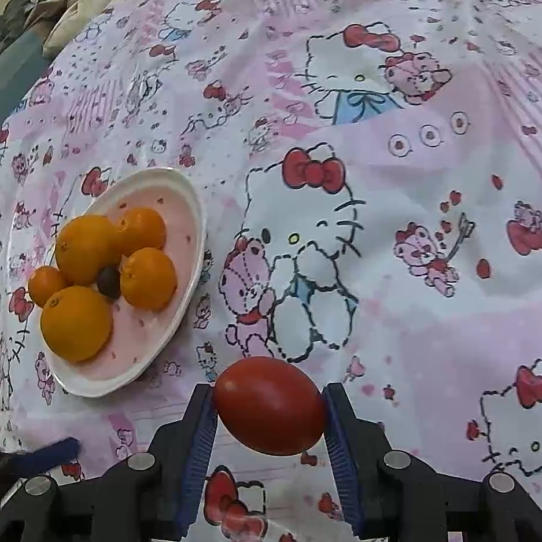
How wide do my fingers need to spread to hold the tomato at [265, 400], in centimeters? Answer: The tomato at [265, 400] measures 3.8 cm across.
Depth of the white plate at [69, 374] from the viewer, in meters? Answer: The range from the camera to the white plate at [69, 374] is 0.254 m.
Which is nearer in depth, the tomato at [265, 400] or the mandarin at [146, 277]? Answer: When the tomato at [265, 400] and the mandarin at [146, 277] are compared by distance to the camera, the closer is the tomato.
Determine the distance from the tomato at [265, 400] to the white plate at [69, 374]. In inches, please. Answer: The white plate at [69, 374] lies at a distance from the tomato at [265, 400] of about 8.7 in.
